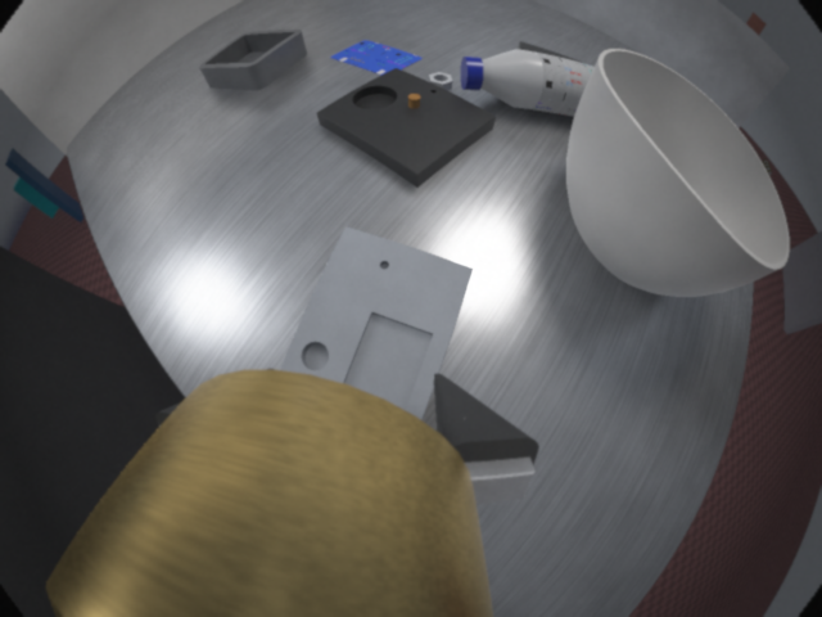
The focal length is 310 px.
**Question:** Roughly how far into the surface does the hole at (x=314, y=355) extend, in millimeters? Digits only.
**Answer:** 7

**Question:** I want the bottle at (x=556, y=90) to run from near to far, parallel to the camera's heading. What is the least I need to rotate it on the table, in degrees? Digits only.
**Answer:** 88

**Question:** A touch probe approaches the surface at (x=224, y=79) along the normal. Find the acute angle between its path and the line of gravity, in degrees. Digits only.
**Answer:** 90

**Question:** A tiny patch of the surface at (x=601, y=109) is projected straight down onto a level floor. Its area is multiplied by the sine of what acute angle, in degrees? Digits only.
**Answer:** 1

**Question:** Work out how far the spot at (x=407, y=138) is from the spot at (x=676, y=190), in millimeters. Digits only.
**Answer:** 165

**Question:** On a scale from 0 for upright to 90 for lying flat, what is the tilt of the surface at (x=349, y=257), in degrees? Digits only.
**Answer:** 90

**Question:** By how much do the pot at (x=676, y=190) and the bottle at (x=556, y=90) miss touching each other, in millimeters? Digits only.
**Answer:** 27

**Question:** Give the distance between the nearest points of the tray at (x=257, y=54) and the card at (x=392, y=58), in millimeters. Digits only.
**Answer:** 35

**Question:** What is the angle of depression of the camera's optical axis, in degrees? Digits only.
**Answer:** 74

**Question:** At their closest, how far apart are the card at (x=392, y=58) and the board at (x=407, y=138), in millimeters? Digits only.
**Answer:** 10

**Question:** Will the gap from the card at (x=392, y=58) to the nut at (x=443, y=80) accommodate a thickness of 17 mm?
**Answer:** yes

